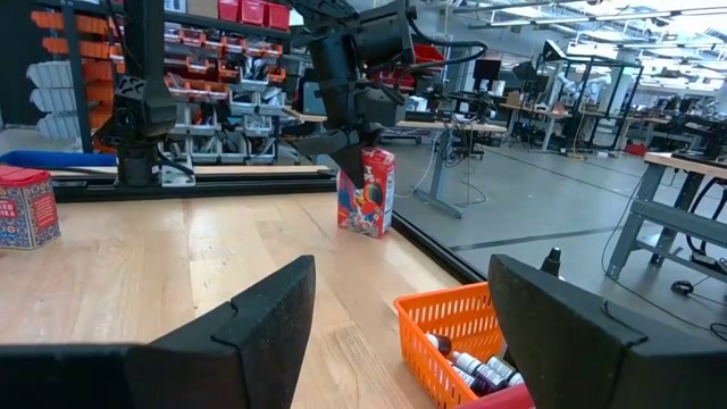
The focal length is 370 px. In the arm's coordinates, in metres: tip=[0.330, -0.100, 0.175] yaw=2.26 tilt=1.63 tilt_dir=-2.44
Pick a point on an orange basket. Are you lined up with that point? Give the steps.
Orange basket: at (452, 312)
Going straight down, the gripper lands: below the image
Error right in the image ≈ 0.082 m
Error up in the image ≈ 0.191 m
Image right, in the arm's axes = (cos(yaw), sin(yaw)) = (cos(2.26), sin(2.26)) = (-0.636, 0.772)
Image up, in the arm's axes = (-sin(yaw), cos(yaw)) = (-0.772, -0.636)
Move = error right × image right + error up × image up = 0.082 × (-0.636, 0.772) + 0.191 × (-0.772, -0.636) = (-0.200, -0.058) m
New position = tip + move = (0.330, -0.100) + (-0.200, -0.058) = (0.130, -0.158) m
Length of the move = √((-0.200)² + (-0.058)²) = 0.208 m
Lined up (within 0.02 m)? 0.208 ≥ 0.02, so no
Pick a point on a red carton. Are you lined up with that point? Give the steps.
Red carton: at (365, 203)
Going straight down, the gripper lands: below the image
Error right in the image ≈ -0.001 m
Error up in the image ≈ 0.418 m
Image right, in the arm's axes = (cos(yaw), sin(yaw)) = (cos(2.26), sin(2.26)) = (-0.636, 0.772)
Image up, in the arm's axes = (-sin(yaw), cos(yaw)) = (-0.772, -0.636)
Move = error right × image right + error up × image up = -0.001 × (-0.636, 0.772) + 0.418 × (-0.772, -0.636) = (-0.322, -0.267) m
New position = tip + move = (0.330, -0.100) + (-0.322, -0.267) = (0.008, -0.367) m
Length of the move = √((-0.322)² + (-0.267)²) = 0.418 m
Lined up (within 0.02 m)? 0.418 ≥ 0.02, so no
